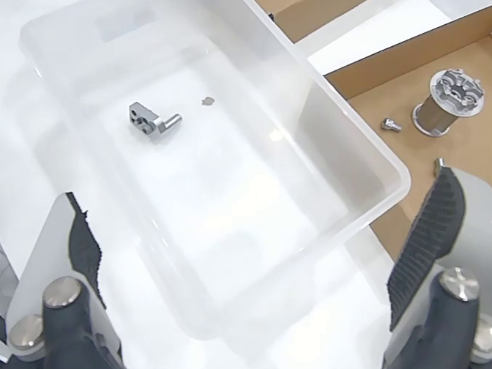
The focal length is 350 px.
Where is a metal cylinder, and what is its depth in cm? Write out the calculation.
Location: (456, 94)
Edges: (412, 121), (477, 80)
Apparent span = √((477 - 412)² + (121 - 80)²) = 77 px
True span ≈ 7.8 cm
Depth = focal length × true span / apparent span = 350 × 7.8 / 77 = 35.5 cm
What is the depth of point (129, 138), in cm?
36.0
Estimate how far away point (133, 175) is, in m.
0.346
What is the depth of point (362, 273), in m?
0.334
